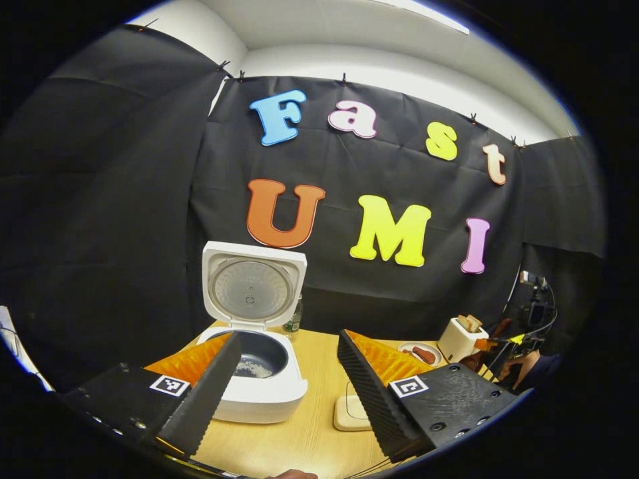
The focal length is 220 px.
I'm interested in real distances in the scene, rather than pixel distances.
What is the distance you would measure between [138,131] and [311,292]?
25.13 inches

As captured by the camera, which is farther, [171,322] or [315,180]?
[171,322]

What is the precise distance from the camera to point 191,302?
571 millimetres

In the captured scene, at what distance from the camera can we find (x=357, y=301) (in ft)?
1.46

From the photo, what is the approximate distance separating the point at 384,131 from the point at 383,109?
62 millimetres

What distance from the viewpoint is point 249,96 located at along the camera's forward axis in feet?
1.20

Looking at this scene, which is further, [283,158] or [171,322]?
[171,322]

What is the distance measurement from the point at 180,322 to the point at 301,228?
0.58 meters

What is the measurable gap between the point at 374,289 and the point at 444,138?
428 mm

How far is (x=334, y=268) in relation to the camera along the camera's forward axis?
1.412ft

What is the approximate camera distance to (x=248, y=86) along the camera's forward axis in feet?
1.17

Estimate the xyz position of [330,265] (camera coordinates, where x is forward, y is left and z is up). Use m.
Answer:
(0.429, -0.023, -0.060)

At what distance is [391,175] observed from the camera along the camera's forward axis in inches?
15.25

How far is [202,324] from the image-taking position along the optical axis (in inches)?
22.83

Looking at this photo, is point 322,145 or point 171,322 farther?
point 171,322

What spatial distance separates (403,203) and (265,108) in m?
0.37

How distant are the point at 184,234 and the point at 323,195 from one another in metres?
0.42

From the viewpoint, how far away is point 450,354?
1.059ft

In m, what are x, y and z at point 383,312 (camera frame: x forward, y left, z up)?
(0.451, -0.150, -0.189)

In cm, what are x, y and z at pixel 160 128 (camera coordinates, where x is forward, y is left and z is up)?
(36.2, 40.0, 33.4)

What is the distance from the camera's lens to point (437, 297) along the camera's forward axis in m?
0.45
